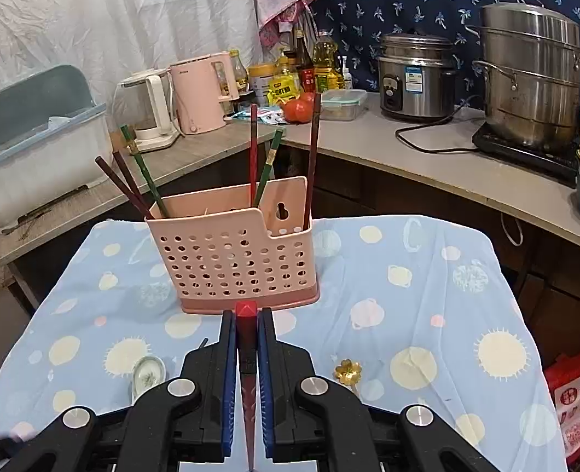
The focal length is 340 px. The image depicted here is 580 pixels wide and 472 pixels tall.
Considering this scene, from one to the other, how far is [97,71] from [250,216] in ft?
2.800

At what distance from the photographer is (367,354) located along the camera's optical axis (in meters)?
0.347

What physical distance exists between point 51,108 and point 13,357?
673 millimetres

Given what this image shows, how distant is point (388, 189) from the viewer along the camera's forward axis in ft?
2.754

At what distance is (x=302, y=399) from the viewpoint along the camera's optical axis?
7.1cm

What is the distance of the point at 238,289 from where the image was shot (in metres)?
0.406

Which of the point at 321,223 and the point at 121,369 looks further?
the point at 321,223

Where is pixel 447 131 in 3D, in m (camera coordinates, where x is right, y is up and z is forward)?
(0.454, 0.291, 0.858)

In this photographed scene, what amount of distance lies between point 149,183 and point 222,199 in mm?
94

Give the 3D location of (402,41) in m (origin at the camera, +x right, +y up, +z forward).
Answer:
(0.333, 0.540, 0.805)

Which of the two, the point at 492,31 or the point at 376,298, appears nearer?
the point at 376,298

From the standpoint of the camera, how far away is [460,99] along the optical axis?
1.068m

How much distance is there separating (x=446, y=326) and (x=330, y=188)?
72.3 cm

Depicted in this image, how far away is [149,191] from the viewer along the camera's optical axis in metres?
0.701

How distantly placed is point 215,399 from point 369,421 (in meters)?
0.036

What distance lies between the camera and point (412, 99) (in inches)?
34.56

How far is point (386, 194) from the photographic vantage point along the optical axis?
85.4 centimetres

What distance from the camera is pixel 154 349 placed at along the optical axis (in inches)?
15.04

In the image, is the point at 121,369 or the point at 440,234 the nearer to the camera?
the point at 121,369

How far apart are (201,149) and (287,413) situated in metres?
0.831

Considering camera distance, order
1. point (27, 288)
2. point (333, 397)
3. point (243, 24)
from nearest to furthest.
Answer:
point (333, 397) → point (27, 288) → point (243, 24)

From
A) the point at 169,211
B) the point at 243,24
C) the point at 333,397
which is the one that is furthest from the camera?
the point at 243,24

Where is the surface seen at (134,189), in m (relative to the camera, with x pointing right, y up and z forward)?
(-0.166, 0.051, 0.337)
